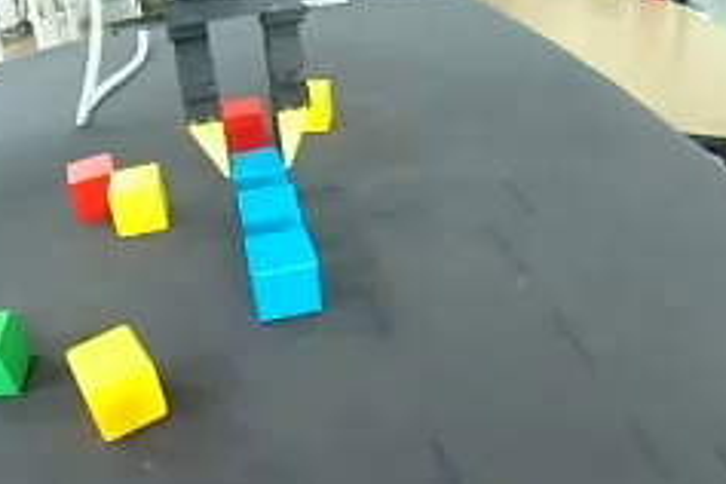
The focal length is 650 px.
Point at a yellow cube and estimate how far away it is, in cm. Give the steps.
Location: (111, 369)
Opposite edges: (96, 336), (141, 427)
Apparent span = √((141 − 96)² + (427 − 336)²) = 102 px
Actual span ≈ 4.2 cm
Depth = focal length × actual span / apparent span = 650 × 4.2 / 102 = 26.8 cm
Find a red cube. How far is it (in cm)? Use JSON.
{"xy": [90, 173], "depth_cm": 38.1}
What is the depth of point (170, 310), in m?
0.32
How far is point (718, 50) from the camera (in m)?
2.74
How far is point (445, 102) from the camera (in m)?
0.48
